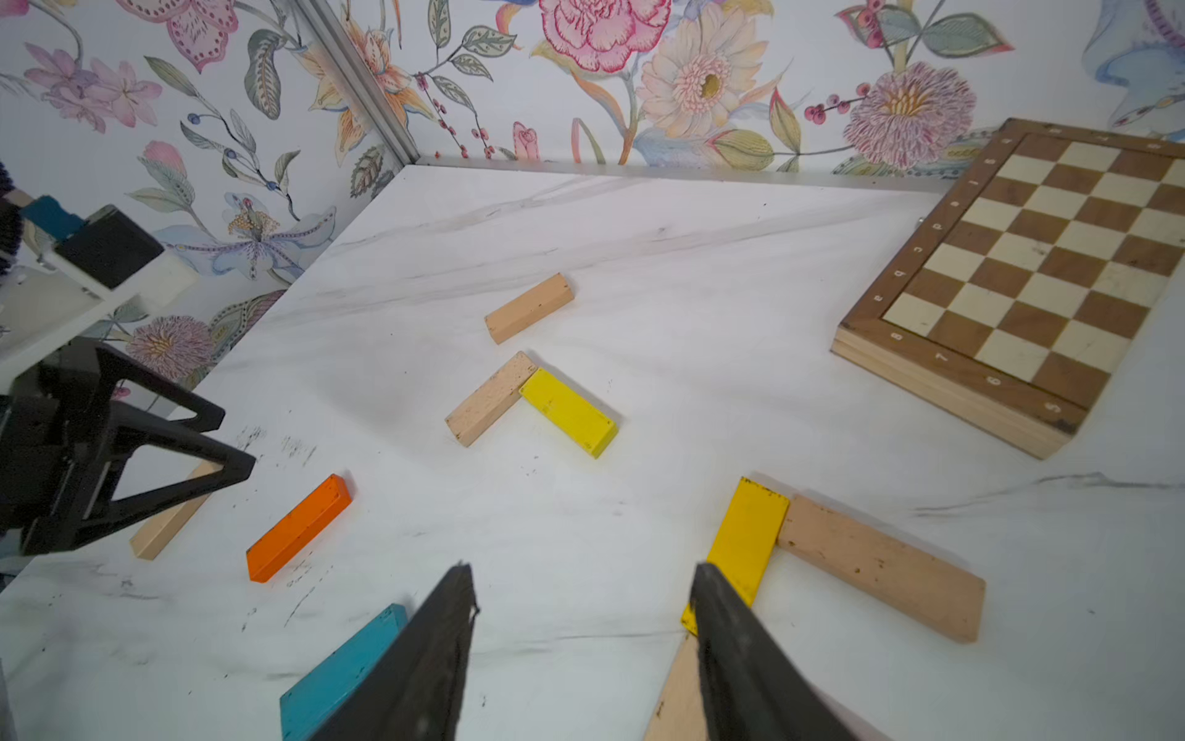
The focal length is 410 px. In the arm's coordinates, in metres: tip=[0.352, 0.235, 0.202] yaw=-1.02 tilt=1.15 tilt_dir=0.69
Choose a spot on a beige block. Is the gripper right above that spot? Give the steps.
Beige block: pixel (878, 569)
Going straight down, the gripper lands at: (673, 658)
Gap right in the image ≈ 0.114 m
Gap up in the image ≈ 0.036 m
Image right, in the arm's axes = (cos(yaw), sin(yaw)) = (cos(-1.02), sin(-1.02)) = (0.523, -0.852)
Image up, in the arm's axes = (-sin(yaw), cos(yaw)) = (0.852, 0.523)
Move = gap right · image right + gap up · image up = 0.114 · (0.523, -0.852) + 0.036 · (0.852, 0.523) = (0.090, -0.078) m
Goal = tip + move = (0.352, 0.235) + (0.090, -0.078) = (0.442, 0.157) m
Distance to move = √(0.090² + (-0.078)²) = 0.119 m
Lined up (within 0.02 m)? 0.119 ≥ 0.02, so no
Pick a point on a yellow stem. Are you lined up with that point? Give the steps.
Yellow stem: pixel (747, 545)
Going straight down, the gripper lands at: (673, 658)
Gap right in the image ≈ 0.050 m
Gap up in the image ≈ 0.051 m
Image right, in the arm's axes = (cos(yaw), sin(yaw)) = (cos(-1.02), sin(-1.02)) = (0.523, -0.852)
Image up, in the arm's axes = (-sin(yaw), cos(yaw)) = (0.852, 0.523)
Move = gap right · image right + gap up · image up = 0.050 · (0.523, -0.852) + 0.051 · (0.852, 0.523) = (0.070, -0.016) m
Goal = tip + move = (0.352, 0.235) + (0.070, -0.016) = (0.422, 0.219) m
Distance to move = √(0.070² + (-0.016)²) = 0.072 m
Lined up (within 0.02 m)? 0.072 ≥ 0.02, so no
